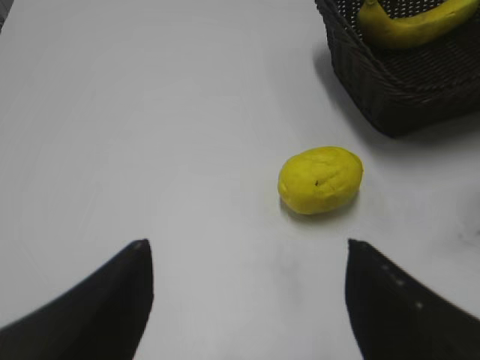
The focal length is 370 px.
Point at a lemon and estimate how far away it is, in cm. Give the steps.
Location: (320, 179)
Endpoints: (278, 189), (363, 171)
Span in pixels = √((363 − 278)² + (189 − 171)²) = 87 px
Physical span ≈ 8.1 cm
Depth = focal length × physical span / span in pixels = 370 × 8.1 / 87 = 34.4 cm
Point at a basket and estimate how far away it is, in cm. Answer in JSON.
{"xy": [397, 90], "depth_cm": 32.9}
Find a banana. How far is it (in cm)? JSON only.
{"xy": [412, 25], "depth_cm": 44.3}
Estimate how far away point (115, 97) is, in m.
0.478
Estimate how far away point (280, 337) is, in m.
0.317
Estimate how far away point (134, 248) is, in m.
0.109
